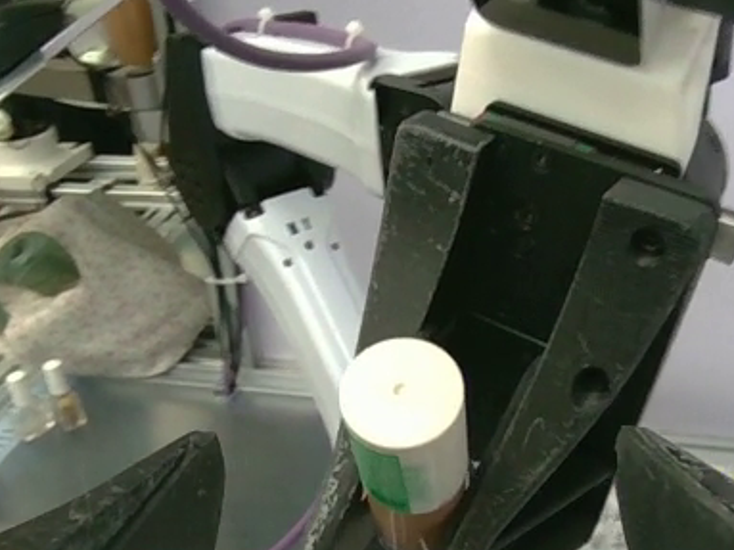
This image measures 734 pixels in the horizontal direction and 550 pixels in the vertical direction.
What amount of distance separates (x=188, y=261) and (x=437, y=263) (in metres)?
0.739

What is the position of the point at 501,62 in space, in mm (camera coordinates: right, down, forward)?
(32, -50, 201)

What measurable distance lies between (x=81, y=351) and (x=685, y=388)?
594 millimetres

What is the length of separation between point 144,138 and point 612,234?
2.118ft

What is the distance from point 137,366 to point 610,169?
761 millimetres

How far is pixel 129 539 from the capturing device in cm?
10.3

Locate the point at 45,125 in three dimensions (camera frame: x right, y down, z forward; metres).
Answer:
(-0.506, -0.233, 1.366)

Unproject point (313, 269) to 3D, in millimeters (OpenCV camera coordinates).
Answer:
(-32, -3, 517)

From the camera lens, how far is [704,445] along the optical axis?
74.9 cm

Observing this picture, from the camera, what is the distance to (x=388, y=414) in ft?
0.486

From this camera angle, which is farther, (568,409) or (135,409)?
(135,409)

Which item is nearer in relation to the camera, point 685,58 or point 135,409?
point 685,58

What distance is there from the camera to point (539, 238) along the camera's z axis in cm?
19.7

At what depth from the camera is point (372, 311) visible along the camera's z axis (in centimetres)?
19.9

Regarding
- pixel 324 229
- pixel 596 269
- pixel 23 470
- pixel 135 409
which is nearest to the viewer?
pixel 596 269

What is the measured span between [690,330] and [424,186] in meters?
0.633

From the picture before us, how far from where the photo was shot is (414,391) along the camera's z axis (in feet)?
0.495

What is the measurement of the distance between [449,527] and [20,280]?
73.9 centimetres

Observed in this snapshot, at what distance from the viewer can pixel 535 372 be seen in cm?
18.1

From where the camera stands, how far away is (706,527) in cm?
9.7

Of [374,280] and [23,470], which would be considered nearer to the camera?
[374,280]

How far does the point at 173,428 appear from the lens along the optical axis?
0.803 meters

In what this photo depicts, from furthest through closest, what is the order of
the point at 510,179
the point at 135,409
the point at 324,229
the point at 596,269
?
1. the point at 135,409
2. the point at 324,229
3. the point at 510,179
4. the point at 596,269
